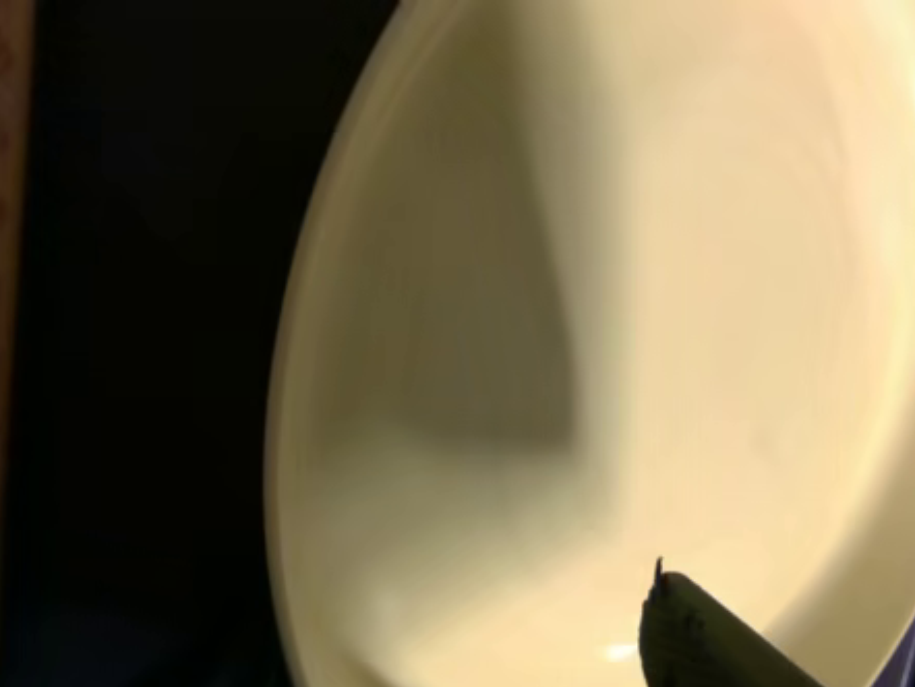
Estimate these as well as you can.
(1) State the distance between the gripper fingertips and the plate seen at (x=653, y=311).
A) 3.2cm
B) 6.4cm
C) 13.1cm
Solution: B
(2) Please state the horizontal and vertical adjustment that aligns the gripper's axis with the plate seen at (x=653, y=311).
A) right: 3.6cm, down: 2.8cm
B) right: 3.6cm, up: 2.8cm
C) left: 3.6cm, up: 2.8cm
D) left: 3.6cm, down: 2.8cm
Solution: B
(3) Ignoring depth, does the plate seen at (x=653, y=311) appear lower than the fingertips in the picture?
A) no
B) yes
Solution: A
